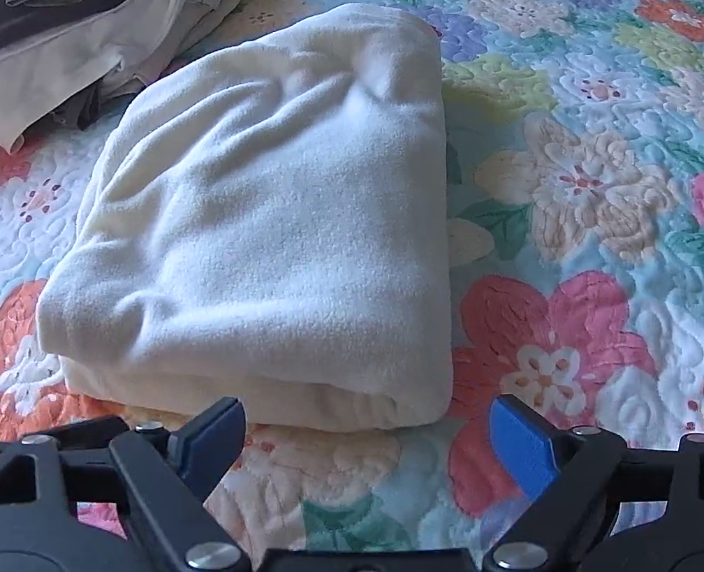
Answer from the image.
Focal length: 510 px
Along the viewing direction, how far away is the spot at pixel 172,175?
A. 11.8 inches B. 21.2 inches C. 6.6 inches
A

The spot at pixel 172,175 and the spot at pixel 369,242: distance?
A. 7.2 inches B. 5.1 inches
B

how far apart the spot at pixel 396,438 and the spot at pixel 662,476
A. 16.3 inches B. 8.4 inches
B

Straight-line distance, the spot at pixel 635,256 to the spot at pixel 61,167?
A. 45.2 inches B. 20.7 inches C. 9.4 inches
B

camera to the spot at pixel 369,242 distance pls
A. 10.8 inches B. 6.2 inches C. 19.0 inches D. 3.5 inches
A

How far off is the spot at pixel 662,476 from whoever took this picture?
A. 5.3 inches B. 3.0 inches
B

